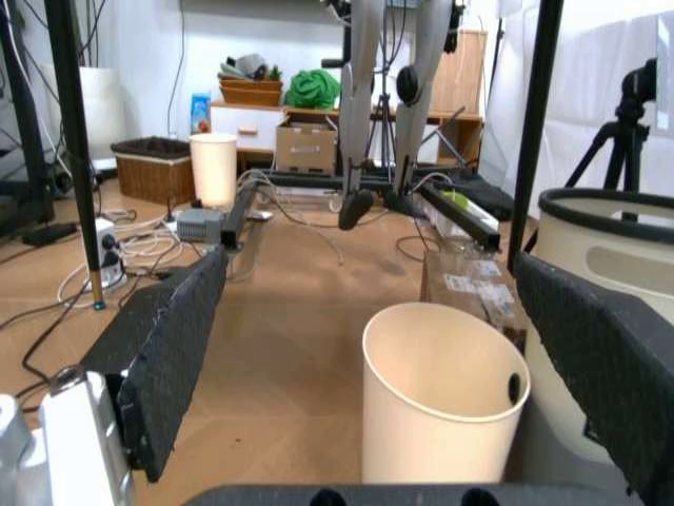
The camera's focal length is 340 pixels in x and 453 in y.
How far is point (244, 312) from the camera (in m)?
1.057
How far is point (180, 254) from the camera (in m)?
1.348
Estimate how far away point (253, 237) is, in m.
1.553
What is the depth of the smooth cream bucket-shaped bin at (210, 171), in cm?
171.6
